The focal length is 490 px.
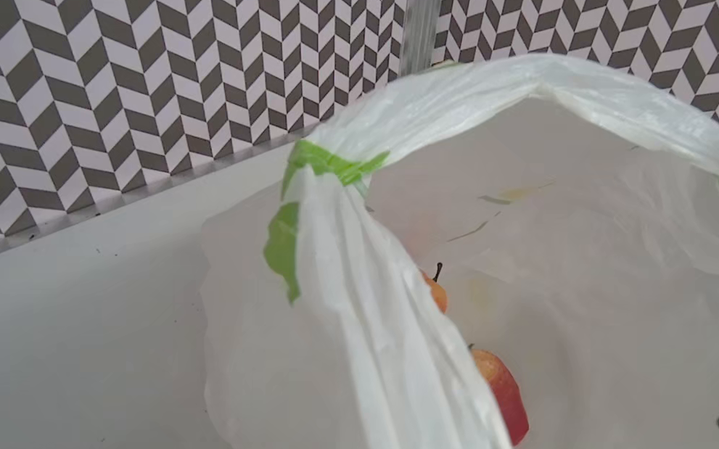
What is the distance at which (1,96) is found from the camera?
434 mm

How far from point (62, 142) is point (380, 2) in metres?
0.369

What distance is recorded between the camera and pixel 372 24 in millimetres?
629

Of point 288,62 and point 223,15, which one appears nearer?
point 223,15

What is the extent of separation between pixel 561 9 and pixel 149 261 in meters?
0.483

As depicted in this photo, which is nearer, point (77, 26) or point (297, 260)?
point (297, 260)

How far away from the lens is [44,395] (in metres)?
0.361

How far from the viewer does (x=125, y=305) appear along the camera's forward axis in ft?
1.370

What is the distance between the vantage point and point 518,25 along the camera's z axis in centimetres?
57.8

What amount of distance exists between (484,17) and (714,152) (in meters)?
0.494

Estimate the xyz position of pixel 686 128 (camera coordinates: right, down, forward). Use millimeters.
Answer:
(112, -31, 156)

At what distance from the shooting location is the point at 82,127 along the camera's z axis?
1.575ft

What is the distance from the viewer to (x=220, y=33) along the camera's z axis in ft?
1.683

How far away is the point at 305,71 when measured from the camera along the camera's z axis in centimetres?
59.7

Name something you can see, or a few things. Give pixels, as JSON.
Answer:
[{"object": "plastic bag", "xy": [665, 236]}]

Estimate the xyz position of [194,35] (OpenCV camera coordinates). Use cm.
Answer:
(-14.4, -15.8, 50.0)

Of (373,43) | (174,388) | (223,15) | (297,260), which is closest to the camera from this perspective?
(297,260)

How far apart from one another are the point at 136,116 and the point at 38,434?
10.75 inches
